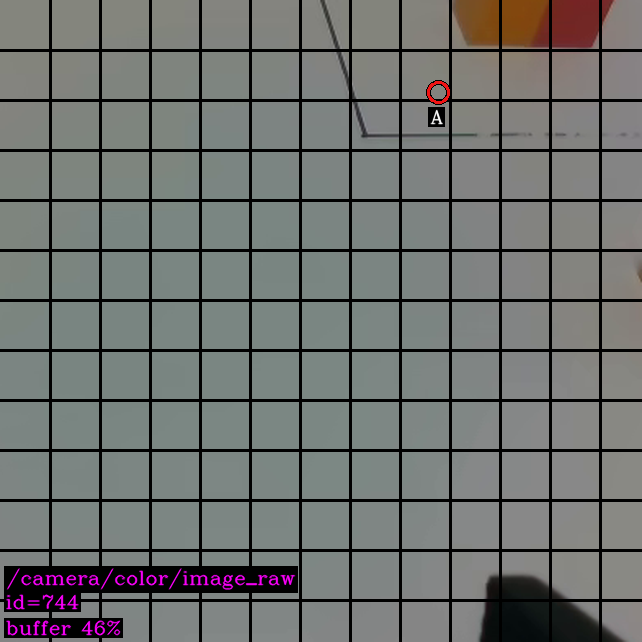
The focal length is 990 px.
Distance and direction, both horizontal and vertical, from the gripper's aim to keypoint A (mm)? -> right by 114, up by 11
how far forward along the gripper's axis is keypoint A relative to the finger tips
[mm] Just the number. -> 380
